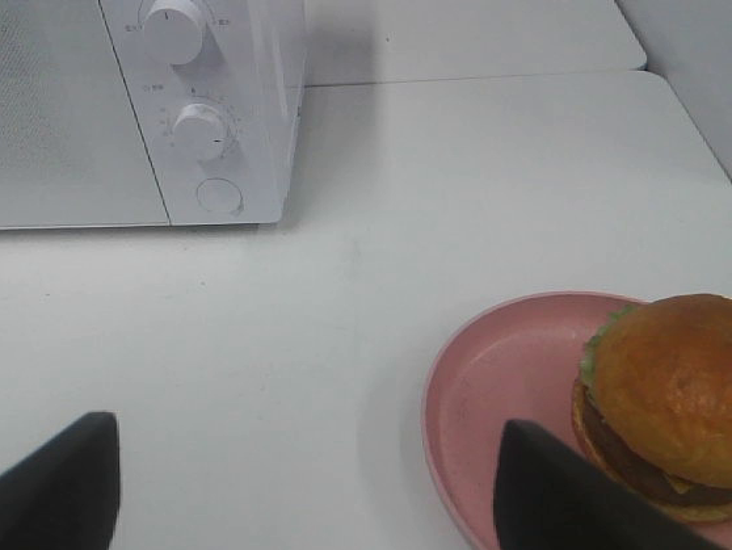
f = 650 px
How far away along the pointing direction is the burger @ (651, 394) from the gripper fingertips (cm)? 15.4 cm.
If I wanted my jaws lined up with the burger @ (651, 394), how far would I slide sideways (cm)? Right: 15.3 cm.
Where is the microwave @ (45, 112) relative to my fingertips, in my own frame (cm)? Left: 17.8 cm, up: 2.5 cm, forward: 37.5 cm.
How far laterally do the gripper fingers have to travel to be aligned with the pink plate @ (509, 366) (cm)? Right: 13.0 cm.
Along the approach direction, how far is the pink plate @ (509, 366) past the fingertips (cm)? 26.8 cm.
